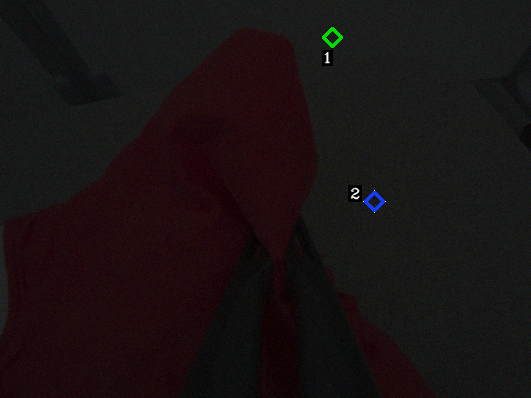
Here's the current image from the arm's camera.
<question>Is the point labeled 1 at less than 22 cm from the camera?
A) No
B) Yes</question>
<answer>A)</answer>
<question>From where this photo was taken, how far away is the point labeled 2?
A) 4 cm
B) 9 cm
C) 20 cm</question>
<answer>C)</answer>
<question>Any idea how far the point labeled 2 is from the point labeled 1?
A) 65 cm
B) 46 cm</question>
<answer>B)</answer>
